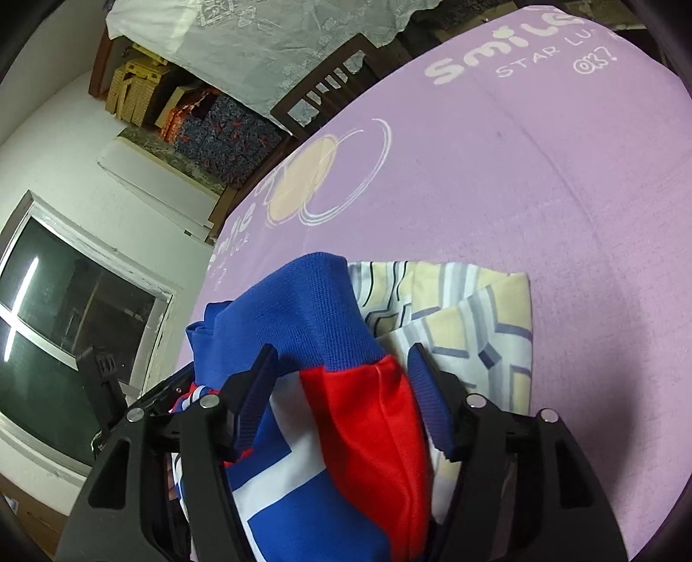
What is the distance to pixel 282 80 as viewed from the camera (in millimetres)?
707

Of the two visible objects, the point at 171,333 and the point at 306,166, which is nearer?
the point at 306,166

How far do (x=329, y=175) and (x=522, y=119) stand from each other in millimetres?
231

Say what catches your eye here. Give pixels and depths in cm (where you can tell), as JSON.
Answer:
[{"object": "patterned cloth", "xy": [476, 311], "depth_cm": 10.3}, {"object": "window", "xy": [65, 338]}, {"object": "jacket", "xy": [346, 410], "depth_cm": 10.7}]

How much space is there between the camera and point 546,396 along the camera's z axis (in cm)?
7.4

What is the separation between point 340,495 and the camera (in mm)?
92

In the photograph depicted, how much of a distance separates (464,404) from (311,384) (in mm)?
70

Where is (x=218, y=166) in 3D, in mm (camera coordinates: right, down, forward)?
(-700, -660, 1278)

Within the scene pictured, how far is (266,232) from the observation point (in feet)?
1.254

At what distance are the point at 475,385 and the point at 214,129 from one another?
145.5 centimetres

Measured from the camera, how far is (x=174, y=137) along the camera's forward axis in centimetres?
110.3

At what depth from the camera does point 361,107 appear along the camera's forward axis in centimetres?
33.1

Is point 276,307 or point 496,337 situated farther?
point 276,307

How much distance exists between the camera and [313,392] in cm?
11.5

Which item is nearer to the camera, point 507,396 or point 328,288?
point 507,396

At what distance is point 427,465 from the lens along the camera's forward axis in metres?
0.087

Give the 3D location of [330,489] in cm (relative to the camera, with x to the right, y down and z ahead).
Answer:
(-0.6, 9.3, 9.4)

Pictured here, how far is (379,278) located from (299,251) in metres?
0.138
